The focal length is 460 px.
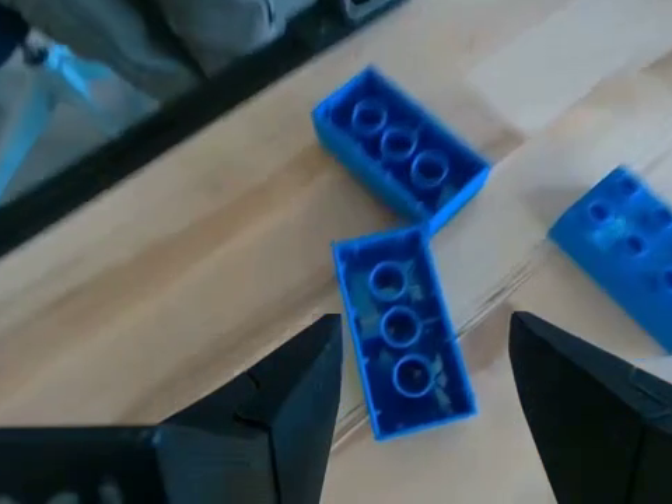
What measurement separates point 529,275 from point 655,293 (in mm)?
42

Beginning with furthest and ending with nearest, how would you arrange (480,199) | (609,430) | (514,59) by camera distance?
(514,59) → (480,199) → (609,430)

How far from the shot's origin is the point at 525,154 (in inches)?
7.13

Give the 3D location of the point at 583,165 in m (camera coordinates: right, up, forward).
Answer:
(0.102, 0.036, 0.177)

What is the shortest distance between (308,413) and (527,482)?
0.344ft

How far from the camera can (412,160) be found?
16.6 cm

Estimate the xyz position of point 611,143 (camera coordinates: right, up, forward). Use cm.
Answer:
(11.6, 4.6, 17.9)

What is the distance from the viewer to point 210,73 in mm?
211

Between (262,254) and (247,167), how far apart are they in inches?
1.54

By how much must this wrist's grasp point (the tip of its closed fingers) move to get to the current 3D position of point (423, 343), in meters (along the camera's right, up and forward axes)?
(0.006, -0.011, 0.039)

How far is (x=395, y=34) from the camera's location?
0.209m

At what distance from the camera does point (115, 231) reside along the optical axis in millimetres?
188

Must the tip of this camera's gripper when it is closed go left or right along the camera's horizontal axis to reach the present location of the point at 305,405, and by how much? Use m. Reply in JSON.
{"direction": "left", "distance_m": 0.028}

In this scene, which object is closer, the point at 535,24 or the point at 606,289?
the point at 606,289

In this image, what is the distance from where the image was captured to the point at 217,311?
6.76 inches

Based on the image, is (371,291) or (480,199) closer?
(371,291)

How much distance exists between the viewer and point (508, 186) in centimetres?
17.7

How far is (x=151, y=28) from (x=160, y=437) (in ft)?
0.761

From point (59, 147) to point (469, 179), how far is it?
185 mm

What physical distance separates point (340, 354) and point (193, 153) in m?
0.131

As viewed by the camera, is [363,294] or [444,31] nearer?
[363,294]

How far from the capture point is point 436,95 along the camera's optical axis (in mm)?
195

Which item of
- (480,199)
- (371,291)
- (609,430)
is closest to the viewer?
(609,430)

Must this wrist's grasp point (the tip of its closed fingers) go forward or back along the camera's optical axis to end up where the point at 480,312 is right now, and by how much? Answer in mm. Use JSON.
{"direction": "forward", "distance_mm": 54}

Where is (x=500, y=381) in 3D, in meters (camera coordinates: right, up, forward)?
(0.058, -0.045, 0.153)

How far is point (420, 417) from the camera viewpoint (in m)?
0.138

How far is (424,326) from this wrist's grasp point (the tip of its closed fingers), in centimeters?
4.1
